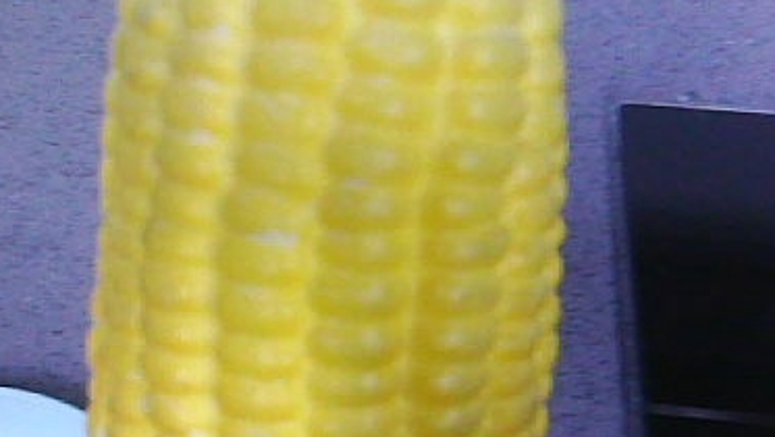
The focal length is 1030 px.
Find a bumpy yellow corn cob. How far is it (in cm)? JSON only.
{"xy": [323, 338], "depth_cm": 8.8}
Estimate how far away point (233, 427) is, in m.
0.090
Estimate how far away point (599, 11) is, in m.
0.539
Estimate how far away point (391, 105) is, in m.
0.085
